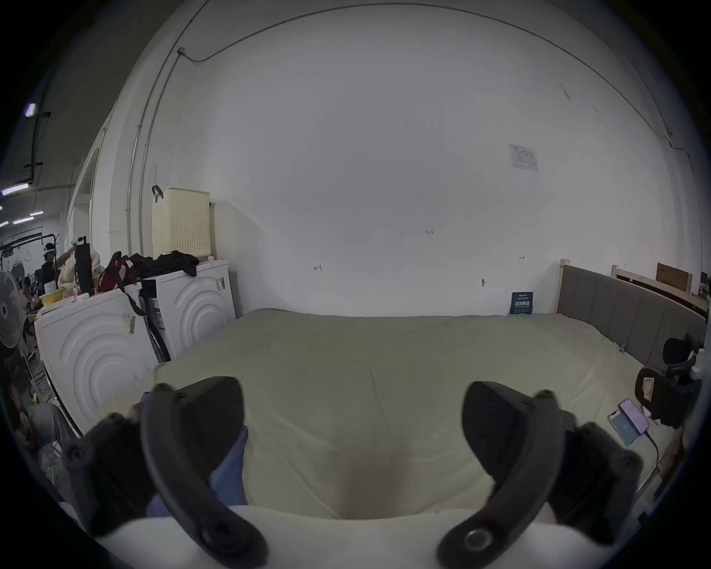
1. Let me check the distance from pixel 244,122 to pixel 462,176. Use cm.
153.7 centimetres
2. Estimate the distance from the camera to pixel 244,122. Use cm.
109.0 centimetres
3. What's the z-distance of pixel 421,159 from the camera, in cm?
100.7 centimetres
4. How far would I have to move to get from pixel 501,302 to pixel 429,124 in a straight line, in cm?
115.7 centimetres
5. Which sits in front relative to the camera, pixel 451,428 or pixel 521,298?
pixel 451,428
6. From this vantage point, how far off is pixel 462,176, in cm?
98.8 centimetres
